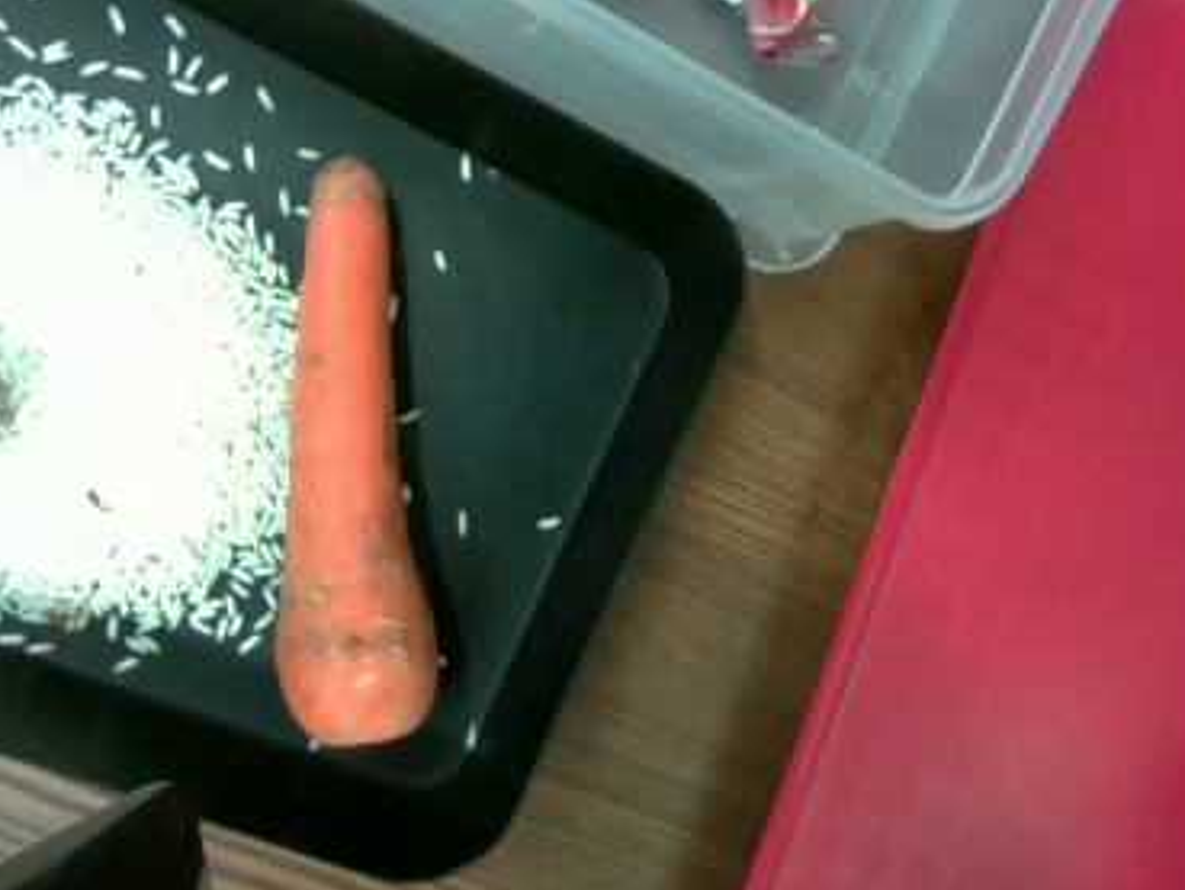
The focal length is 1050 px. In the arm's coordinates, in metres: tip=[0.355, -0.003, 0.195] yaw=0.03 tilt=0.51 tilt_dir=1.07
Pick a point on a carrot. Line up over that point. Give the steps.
Carrot: pixel (354, 657)
Spot straight below the gripper: (514, 572)
Offset right in the picture ≈ -0.040 m
Offset up in the picture ≈ -0.015 m
Picture right, in the arm's axes = (cos(yaw), sin(yaw)) = (cos(0.03), sin(0.03)) = (1.000, 0.030)
Picture up, in the arm's axes = (-sin(yaw), cos(yaw)) = (-0.030, 1.000)
Move = offset right · picture right + offset up · picture up = -0.040 · (1.000, 0.030) + (-0.015) · (-0.030, 1.000) = (-0.040, -0.016) m
New position = tip + move = (0.355, -0.003) + (-0.040, -0.016) = (0.315, -0.019) m
Distance to move = √((-0.040)² + (-0.016)²) = 0.043 m
Lined up to begin with (within 0.02 m)? 0.043 ≥ 0.02, so no
